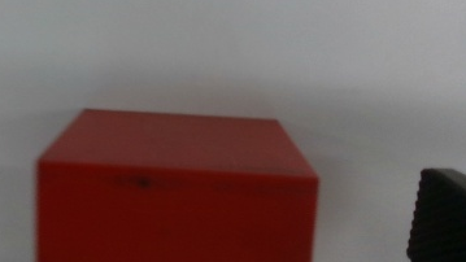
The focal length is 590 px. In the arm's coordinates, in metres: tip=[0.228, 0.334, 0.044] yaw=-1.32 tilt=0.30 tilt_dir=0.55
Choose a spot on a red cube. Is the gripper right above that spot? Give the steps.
Red cube: pixel (178, 193)
Where the gripper would land: (183, 214)
Offset right in the image: about 0.000 m
Offset up in the image: about 0.007 m
Image right, in the arm's axes = (cos(yaw), sin(yaw)) = (cos(-1.32), sin(-1.32)) = (0.248, -0.969)
Image up, in the arm's axes = (-sin(yaw), cos(yaw)) = (0.969, 0.248)
Move = offset right * image right + offset up * image up = 0.000 * (0.248, -0.969) + 0.007 * (0.969, 0.248) = (0.007, 0.002) m
Goal = tip + move = (0.228, 0.334) + (0.007, 0.002) = (0.235, 0.336) m
Distance to move = sqrt(0.007^2 + 0.002^2) = 0.007 m
Lined up (within 0.02 m)? 0.007 < 0.02, so yes
